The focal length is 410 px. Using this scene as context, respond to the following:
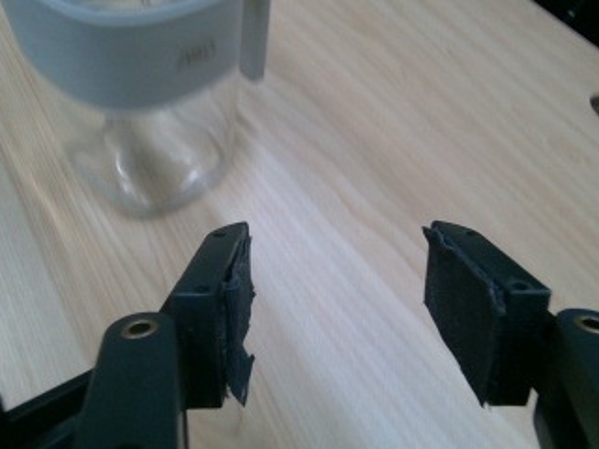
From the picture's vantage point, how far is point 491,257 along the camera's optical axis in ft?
0.26

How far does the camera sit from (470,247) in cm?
8.6

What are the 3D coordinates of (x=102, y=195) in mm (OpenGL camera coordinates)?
(-99, 14, -204)

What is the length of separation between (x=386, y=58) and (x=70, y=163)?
24.1cm

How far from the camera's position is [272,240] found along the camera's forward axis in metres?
0.21

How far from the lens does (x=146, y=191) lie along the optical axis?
20.9cm

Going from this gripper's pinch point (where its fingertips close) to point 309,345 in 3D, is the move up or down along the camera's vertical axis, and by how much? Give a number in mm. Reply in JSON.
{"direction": "down", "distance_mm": 48}

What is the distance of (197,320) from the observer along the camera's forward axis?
7.0cm

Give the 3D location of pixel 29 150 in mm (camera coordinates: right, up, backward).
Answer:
(-140, 38, -210)

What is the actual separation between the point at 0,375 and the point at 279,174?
15.5 cm

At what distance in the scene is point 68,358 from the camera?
0.16 m

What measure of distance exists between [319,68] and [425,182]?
0.12m

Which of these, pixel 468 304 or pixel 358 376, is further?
pixel 358 376

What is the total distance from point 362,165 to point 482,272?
182mm

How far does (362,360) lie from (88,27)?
166mm

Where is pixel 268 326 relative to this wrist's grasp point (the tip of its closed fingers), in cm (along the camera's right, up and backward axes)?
(-2.4, -4.0, -7.2)

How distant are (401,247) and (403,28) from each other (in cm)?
22.8

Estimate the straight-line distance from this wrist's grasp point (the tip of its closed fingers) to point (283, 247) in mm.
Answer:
98

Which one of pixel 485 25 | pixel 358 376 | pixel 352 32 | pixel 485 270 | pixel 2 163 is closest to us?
pixel 485 270

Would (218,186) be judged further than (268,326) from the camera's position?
Yes

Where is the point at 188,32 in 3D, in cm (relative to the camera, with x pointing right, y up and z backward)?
(-3.9, 6.7, -14.2)

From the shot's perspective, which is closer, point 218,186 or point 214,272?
point 214,272

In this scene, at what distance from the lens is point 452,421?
0.18 m

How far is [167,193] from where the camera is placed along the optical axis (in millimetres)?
210

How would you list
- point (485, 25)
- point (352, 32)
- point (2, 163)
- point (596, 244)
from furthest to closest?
point (485, 25) > point (352, 32) > point (596, 244) > point (2, 163)

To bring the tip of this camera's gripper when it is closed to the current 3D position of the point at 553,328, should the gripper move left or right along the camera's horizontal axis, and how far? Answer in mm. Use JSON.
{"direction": "right", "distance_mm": 32}

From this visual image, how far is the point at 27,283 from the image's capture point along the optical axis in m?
0.17
